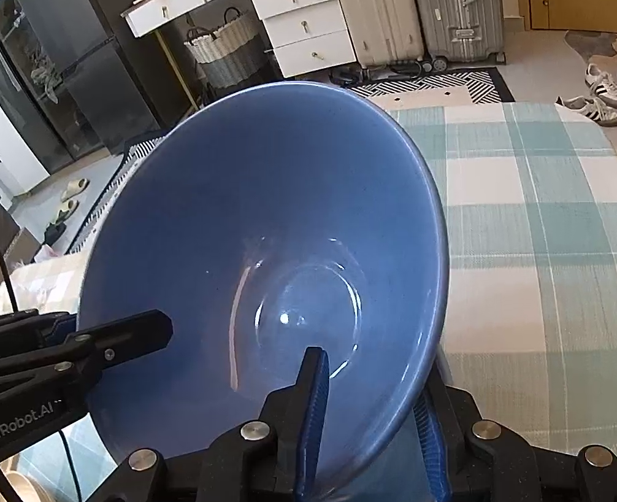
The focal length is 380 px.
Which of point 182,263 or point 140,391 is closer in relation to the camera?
point 140,391

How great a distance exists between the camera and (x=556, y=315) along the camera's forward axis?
10.33 inches

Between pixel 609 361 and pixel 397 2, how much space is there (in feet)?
5.332

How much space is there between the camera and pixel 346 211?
175mm

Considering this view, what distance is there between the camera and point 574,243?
0.964 feet

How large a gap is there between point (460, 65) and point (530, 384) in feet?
5.568

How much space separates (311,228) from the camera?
19.6 cm

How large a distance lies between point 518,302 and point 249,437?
28.2 centimetres

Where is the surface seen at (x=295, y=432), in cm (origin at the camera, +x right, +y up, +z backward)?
(-0.4, -4.2, -8.1)

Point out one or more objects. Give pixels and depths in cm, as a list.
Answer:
- bowl (275, 234): 20.8 cm

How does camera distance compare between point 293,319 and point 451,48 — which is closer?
point 293,319

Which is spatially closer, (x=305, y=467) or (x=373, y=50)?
(x=305, y=467)

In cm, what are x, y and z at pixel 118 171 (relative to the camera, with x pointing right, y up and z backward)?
(-118.8, 49.0, -207.5)

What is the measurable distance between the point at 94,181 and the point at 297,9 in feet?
5.291

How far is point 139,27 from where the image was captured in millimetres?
1590

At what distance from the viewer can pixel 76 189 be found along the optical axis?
2177mm

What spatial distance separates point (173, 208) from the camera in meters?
0.201

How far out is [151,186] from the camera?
7.60 inches
